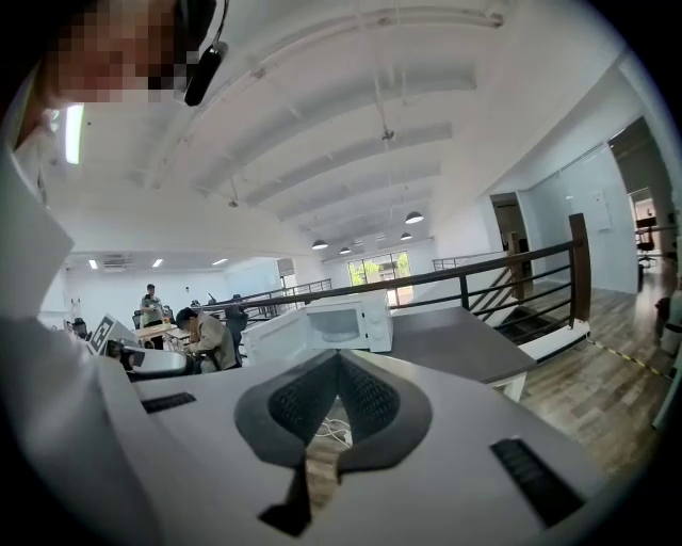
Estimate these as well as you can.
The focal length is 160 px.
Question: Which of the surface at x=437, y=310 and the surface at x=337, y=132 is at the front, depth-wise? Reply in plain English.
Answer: Of the surface at x=437, y=310 and the surface at x=337, y=132, nearest the camera position is the surface at x=437, y=310.

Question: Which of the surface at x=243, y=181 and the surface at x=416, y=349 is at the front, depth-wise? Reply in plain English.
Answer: Of the surface at x=243, y=181 and the surface at x=416, y=349, nearest the camera position is the surface at x=416, y=349.

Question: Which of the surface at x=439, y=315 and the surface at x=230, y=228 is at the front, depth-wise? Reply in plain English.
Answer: Of the surface at x=439, y=315 and the surface at x=230, y=228, nearest the camera position is the surface at x=439, y=315.

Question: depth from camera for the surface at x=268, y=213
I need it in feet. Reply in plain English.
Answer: From the lens, the surface at x=268, y=213 is about 16.4 feet away.

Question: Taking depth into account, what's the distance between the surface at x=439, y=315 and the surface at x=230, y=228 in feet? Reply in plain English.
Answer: distance from the surface at x=439, y=315 to the surface at x=230, y=228 is roughly 16.5 feet

